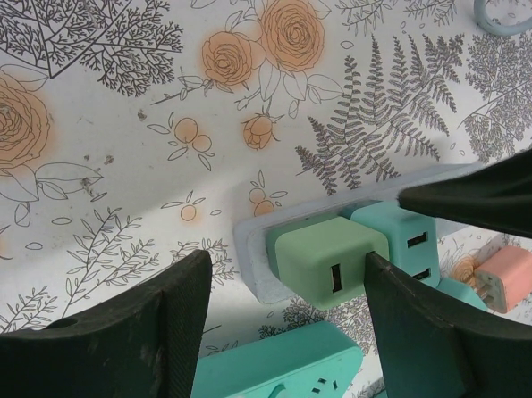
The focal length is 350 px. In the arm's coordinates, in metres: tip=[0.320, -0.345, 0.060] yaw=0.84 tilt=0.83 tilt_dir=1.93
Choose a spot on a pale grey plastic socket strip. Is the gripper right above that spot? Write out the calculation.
Pale grey plastic socket strip: at (254, 259)
Where the gripper would land: (285, 258)
Error right in the picture: about -0.001 m
Error up in the picture: about -0.010 m
Picture right, in the arm's axes = (cos(yaw), sin(yaw)) = (cos(0.84), sin(0.84)) = (0.667, 0.745)
Picture up, in the arm's axes = (-sin(yaw), cos(yaw)) = (-0.745, 0.667)
Move = error right * picture right + error up * picture up = -0.001 * (0.667, 0.745) + (-0.010) * (-0.745, 0.667) = (0.007, -0.007) m
Goal = tip + move = (0.320, -0.345) + (0.007, -0.007) = (0.327, -0.352) m
Distance to move = sqrt(0.007^2 + (-0.007)^2) = 0.010 m
Lined up (within 0.02 m)? 0.010 < 0.02, so yes
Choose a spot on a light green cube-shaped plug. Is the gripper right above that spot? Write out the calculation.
Light green cube-shaped plug: at (323, 264)
Where the gripper would land: (285, 258)
Error right in the picture: about 0.006 m
Error up in the picture: about 0.002 m
Picture right, in the arm's axes = (cos(yaw), sin(yaw)) = (cos(0.84), sin(0.84)) = (0.667, 0.745)
Picture up, in the arm's axes = (-sin(yaw), cos(yaw)) = (-0.745, 0.667)
Move = error right * picture right + error up * picture up = 0.006 * (0.667, 0.745) + 0.002 * (-0.745, 0.667) = (0.003, 0.006) m
Goal = tip + move = (0.320, -0.345) + (0.003, 0.006) = (0.323, -0.339) m
Distance to move = sqrt(0.003^2 + 0.006^2) = 0.007 m
Lined up (within 0.02 m)? 0.007 < 0.02, so yes
